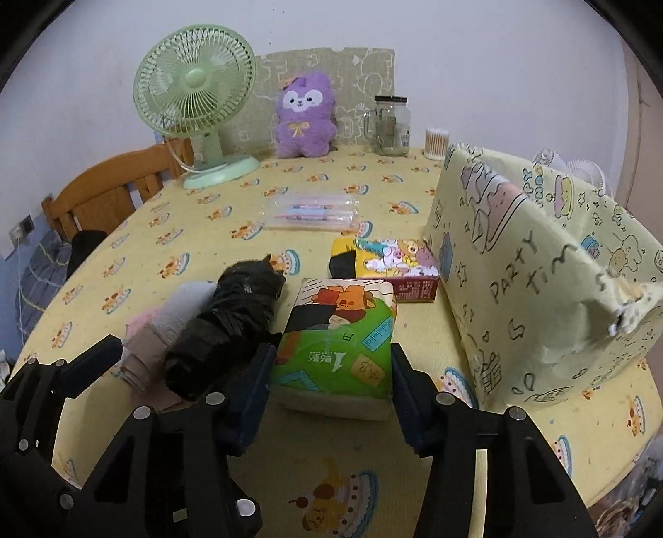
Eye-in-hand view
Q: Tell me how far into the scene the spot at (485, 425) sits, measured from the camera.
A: 2.5 in.
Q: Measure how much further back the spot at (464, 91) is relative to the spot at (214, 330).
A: 13.7 in.
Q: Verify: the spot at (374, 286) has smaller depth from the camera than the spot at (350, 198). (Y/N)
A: Y.
